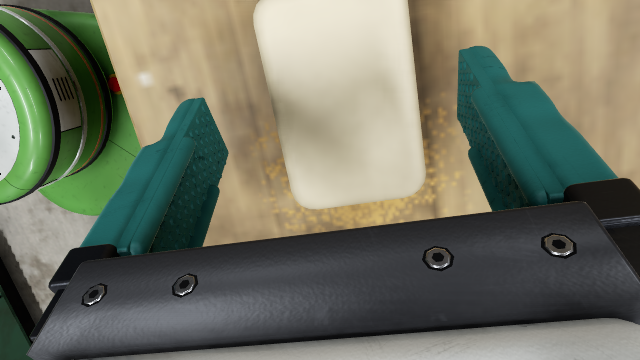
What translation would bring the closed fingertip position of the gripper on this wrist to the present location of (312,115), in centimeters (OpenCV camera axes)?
(-0.8, -0.3, 3.7)

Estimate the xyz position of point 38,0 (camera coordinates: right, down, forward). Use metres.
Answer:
(-0.817, -0.521, 1.116)

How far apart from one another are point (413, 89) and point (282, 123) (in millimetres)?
65

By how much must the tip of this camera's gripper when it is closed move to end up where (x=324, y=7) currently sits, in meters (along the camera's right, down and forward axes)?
(-0.003, -0.048, 0.020)

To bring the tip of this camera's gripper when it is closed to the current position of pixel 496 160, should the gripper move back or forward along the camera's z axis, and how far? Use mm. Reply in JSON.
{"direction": "back", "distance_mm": 43}

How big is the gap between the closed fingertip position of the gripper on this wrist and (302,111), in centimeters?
3.9

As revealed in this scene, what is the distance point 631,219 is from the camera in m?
0.07

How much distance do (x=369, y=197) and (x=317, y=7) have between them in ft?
0.31

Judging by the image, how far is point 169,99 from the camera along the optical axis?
0.25 metres

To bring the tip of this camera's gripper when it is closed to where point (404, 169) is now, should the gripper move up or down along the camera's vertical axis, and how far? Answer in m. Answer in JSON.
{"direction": "down", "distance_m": 0.024}

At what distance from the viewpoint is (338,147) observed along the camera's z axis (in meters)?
0.19

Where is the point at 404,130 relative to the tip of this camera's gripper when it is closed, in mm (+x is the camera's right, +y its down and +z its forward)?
(36, 5, 35)

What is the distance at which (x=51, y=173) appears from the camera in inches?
31.36

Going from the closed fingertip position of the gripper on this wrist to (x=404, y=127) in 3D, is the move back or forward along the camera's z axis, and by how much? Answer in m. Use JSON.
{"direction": "forward", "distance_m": 0.034}

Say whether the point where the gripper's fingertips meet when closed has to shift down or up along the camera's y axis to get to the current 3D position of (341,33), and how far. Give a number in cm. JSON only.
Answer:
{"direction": "up", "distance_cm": 3.7}

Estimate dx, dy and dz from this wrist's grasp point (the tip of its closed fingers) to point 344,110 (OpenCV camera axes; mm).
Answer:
(7, -5, 35)

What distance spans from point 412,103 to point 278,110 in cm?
6.5

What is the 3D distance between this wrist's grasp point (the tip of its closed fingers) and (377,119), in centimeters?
4.1

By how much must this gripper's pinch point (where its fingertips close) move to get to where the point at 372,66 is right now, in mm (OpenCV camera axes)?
(20, -23, 26)

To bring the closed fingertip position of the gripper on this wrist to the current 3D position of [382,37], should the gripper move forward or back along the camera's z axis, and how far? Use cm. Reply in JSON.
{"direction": "forward", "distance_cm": 2.2}
